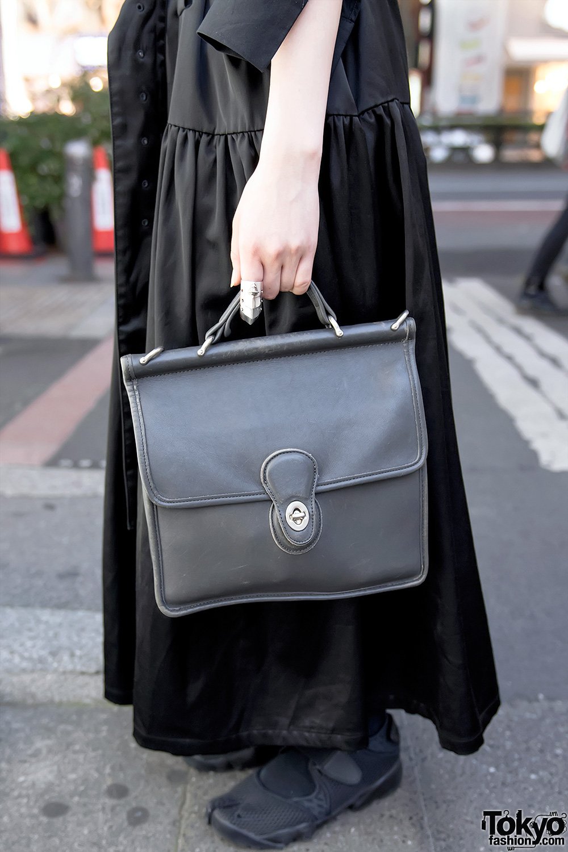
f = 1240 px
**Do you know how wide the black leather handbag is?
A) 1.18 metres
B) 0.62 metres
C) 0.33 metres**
C

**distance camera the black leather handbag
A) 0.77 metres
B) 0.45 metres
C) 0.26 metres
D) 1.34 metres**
D

